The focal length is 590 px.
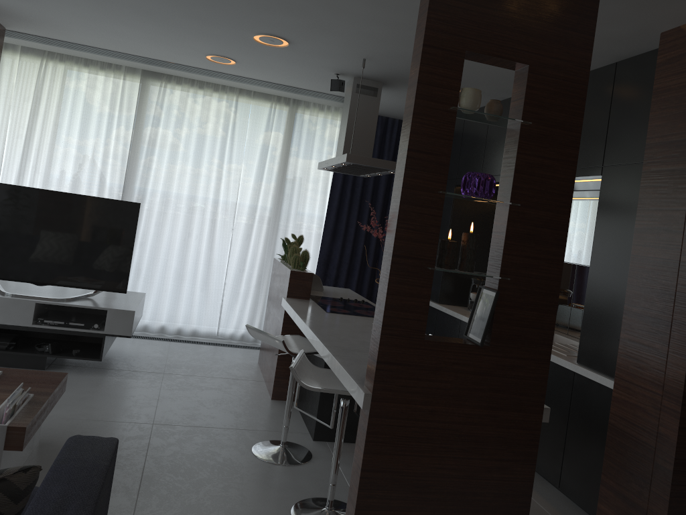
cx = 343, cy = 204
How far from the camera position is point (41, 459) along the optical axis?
2.92 metres

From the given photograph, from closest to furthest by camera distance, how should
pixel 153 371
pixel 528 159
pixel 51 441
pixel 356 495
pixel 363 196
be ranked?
pixel 356 495 < pixel 528 159 < pixel 51 441 < pixel 153 371 < pixel 363 196

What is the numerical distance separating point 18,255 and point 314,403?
245cm

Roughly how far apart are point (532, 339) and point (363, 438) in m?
0.77

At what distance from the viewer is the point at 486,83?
14.5 ft

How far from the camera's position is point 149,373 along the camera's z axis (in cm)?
458

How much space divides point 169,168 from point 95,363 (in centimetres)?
202

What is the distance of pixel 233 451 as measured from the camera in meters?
3.35

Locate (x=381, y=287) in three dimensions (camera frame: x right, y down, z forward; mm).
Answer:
(149, 319, 2282)

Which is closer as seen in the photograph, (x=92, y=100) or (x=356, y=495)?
(x=356, y=495)

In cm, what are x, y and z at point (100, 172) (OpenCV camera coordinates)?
(-237, -31, 576)

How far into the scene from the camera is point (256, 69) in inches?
199

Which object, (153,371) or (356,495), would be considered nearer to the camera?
(356,495)

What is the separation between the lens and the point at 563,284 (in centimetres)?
478

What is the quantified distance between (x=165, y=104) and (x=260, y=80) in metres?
1.12

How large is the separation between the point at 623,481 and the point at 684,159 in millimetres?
1528

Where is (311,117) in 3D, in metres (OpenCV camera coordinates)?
(-0.33, -0.91, 6.19)

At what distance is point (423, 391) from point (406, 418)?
117 millimetres

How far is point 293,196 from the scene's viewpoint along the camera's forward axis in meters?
6.21

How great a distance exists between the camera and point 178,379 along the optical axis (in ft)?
14.9

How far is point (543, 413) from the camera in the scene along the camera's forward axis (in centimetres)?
237

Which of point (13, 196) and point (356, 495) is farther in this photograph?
point (13, 196)

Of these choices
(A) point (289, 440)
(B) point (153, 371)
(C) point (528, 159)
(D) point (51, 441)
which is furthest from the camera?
(B) point (153, 371)
